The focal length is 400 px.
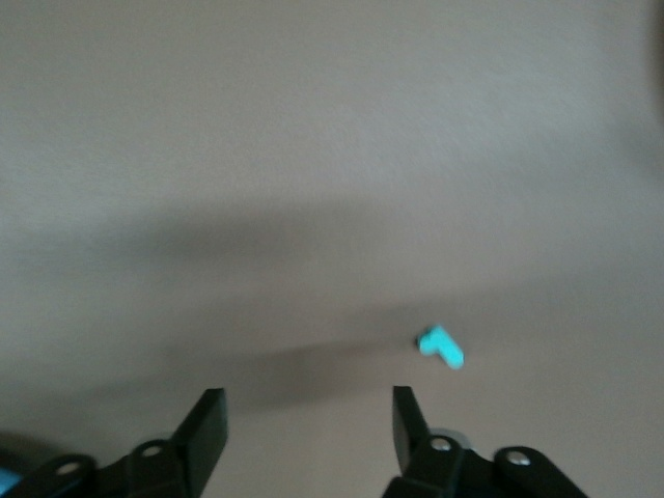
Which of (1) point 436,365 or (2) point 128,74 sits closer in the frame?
(2) point 128,74

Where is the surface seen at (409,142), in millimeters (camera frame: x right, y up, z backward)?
(39, 59, -213)

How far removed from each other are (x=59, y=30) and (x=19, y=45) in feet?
0.070

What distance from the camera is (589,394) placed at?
0.795 ft

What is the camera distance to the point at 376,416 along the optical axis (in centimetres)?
24.0

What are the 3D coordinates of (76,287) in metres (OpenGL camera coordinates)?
(-0.143, -0.019, -0.221)

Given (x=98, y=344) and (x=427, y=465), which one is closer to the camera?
(x=427, y=465)

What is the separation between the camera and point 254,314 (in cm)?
22.7

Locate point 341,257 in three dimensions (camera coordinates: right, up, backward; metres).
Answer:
(0.004, -0.002, -0.223)

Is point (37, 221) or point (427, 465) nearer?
point (427, 465)

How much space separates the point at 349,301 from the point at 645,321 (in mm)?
176

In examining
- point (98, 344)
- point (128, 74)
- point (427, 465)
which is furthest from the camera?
point (98, 344)

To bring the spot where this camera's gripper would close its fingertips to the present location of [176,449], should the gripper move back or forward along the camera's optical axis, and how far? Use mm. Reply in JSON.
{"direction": "back", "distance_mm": 51}

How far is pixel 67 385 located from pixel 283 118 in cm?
19.6

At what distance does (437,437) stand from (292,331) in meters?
0.128

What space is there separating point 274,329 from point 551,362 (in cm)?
16.5

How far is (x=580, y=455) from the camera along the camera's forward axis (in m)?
0.249

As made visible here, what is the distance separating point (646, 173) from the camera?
0.220 m

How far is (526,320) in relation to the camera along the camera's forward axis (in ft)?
0.763

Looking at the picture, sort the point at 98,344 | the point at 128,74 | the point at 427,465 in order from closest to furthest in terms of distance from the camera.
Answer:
the point at 427,465 → the point at 128,74 → the point at 98,344

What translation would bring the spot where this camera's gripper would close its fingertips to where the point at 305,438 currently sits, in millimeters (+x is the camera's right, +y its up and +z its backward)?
(-8, -49, -77)

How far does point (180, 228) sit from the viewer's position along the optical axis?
0.712 feet

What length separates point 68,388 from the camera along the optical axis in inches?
9.09

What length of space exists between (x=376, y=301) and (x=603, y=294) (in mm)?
133

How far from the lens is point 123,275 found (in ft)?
0.723

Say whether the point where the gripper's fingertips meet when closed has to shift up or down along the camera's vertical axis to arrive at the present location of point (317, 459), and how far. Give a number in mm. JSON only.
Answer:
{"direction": "down", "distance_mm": 63}

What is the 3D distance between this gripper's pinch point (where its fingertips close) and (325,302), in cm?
7.2
